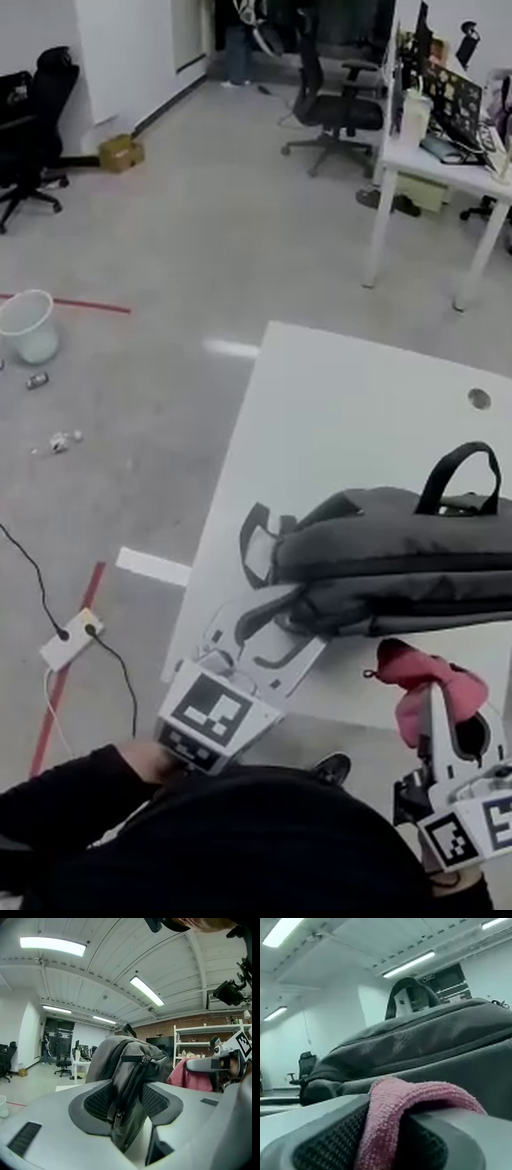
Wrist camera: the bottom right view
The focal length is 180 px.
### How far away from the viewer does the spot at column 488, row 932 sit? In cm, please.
335.3cm

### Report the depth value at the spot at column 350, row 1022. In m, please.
3.814m

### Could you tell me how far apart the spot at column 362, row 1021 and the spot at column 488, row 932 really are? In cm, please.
348.8cm

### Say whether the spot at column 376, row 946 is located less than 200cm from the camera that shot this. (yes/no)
no

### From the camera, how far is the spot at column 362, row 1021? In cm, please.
367.7cm

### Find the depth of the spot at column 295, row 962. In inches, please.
102.2in

